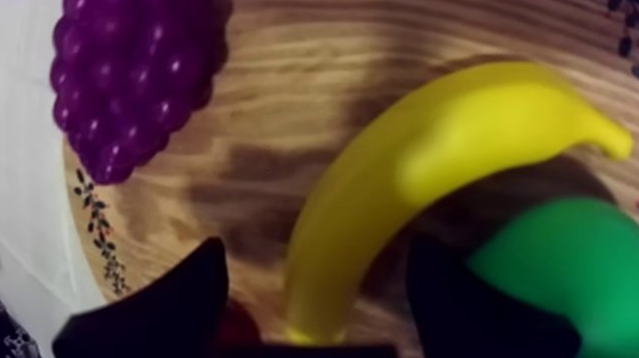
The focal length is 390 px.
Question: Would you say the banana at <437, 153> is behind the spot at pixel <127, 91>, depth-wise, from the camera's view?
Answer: No

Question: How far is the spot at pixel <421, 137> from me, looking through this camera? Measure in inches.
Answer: 3.9in

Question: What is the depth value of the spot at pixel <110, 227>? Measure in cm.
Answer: 19.3cm

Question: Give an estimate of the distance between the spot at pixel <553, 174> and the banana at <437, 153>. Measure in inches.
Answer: 2.2in

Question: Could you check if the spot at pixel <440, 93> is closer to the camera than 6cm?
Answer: No

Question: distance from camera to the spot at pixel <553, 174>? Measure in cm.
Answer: 11.8cm

